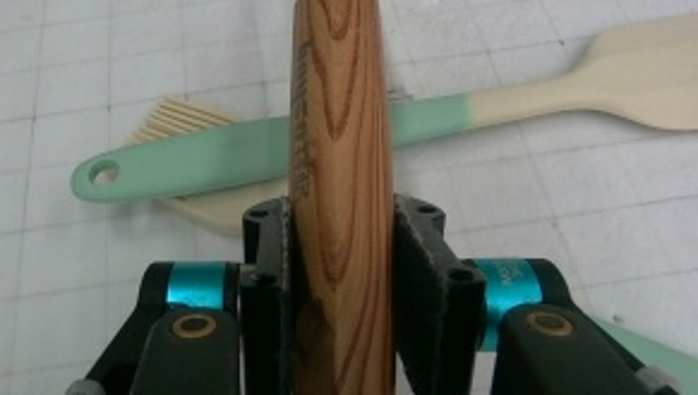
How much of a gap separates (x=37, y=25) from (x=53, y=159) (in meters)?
0.058

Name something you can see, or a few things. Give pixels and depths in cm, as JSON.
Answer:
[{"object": "wooden handle", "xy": [341, 175], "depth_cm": 8.3}, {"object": "mint handle", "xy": [257, 156], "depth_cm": 13.0}]

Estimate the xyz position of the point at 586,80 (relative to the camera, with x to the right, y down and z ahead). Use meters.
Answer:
(0.066, -0.033, 0.156)

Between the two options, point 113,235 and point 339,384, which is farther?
point 113,235

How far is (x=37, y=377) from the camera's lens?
11.6 centimetres

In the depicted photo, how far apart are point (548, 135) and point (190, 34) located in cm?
11.5

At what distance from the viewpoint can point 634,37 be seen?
171mm

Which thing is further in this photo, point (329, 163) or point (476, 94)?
point (476, 94)

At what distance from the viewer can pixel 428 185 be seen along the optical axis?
146mm

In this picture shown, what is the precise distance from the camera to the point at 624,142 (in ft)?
0.512

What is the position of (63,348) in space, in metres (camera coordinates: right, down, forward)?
(-0.070, 0.037, 0.120)

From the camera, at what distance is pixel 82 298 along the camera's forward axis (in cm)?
12.6

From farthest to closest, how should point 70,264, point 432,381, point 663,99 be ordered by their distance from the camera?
point 663,99
point 70,264
point 432,381

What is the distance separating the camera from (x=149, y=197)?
0.125m

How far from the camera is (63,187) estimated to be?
5.53 inches

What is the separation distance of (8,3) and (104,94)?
0.197 feet

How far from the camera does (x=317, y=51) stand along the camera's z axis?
96 millimetres

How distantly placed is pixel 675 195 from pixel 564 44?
2.23 inches
